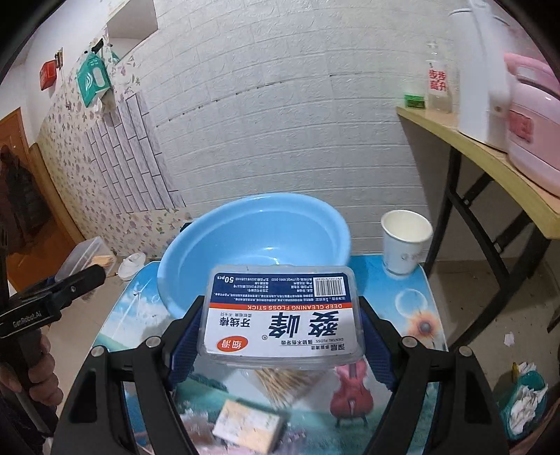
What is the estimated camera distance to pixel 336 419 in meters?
0.158

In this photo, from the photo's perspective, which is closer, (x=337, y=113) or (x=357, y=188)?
(x=337, y=113)

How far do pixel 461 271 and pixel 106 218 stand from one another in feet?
7.395

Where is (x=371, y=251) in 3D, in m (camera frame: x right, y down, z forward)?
(0.395, 0.051, 0.873)

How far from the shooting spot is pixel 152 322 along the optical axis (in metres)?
0.304

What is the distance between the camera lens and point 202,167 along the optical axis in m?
0.781

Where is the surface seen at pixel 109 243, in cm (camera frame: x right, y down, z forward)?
(-146.3, 2.8, 139.5)

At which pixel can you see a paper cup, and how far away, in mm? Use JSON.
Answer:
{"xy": [404, 243], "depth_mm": 236}

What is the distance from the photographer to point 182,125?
0.669 meters

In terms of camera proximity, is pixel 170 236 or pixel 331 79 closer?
pixel 331 79

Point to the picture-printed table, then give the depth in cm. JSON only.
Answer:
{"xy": [417, 308], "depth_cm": 23.9}

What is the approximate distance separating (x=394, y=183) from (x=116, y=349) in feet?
2.921

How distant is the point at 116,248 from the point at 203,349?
6.171ft

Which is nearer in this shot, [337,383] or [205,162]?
[337,383]

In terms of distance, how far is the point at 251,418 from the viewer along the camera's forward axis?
0.156 m

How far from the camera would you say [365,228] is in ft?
2.649

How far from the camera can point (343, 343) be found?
85mm

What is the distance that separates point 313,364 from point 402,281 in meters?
0.259

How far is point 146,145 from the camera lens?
74.7 centimetres

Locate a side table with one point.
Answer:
[483,154]

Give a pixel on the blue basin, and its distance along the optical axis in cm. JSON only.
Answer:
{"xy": [252, 241], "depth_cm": 38.1}

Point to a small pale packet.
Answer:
(247,425)
